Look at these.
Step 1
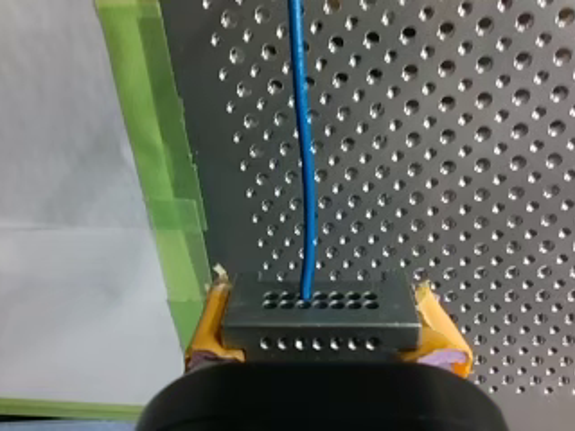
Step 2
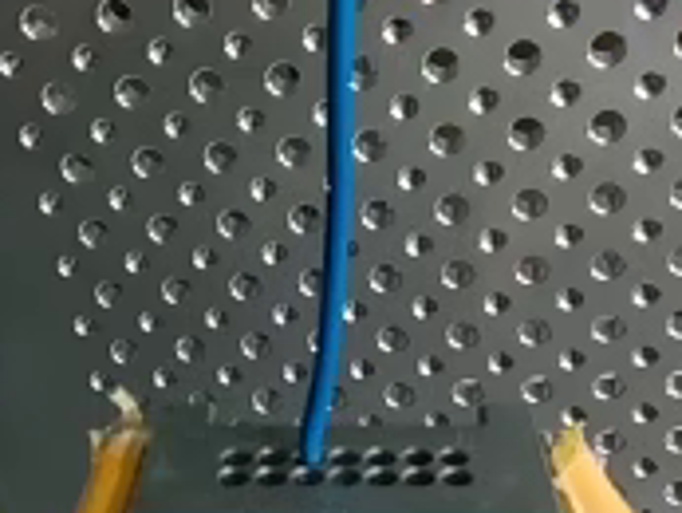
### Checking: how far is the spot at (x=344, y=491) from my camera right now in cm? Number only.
11.4

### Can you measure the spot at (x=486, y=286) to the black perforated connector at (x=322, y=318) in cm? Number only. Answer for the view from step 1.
28.9

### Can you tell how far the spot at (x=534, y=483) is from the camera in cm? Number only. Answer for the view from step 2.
11.6

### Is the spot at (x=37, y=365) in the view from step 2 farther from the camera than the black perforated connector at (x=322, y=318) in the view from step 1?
yes

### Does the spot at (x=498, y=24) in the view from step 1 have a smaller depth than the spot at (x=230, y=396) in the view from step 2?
yes

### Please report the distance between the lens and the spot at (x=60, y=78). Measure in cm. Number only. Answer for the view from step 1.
36.3

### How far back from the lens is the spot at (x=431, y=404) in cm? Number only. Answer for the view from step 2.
35.0

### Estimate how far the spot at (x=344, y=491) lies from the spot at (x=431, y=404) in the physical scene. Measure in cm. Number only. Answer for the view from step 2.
23.8

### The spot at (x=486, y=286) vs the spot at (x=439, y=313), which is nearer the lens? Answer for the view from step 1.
spot at (x=439, y=313)

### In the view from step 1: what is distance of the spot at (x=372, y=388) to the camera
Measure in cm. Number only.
7.7

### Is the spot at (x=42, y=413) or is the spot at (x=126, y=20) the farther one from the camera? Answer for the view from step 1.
spot at (x=42, y=413)

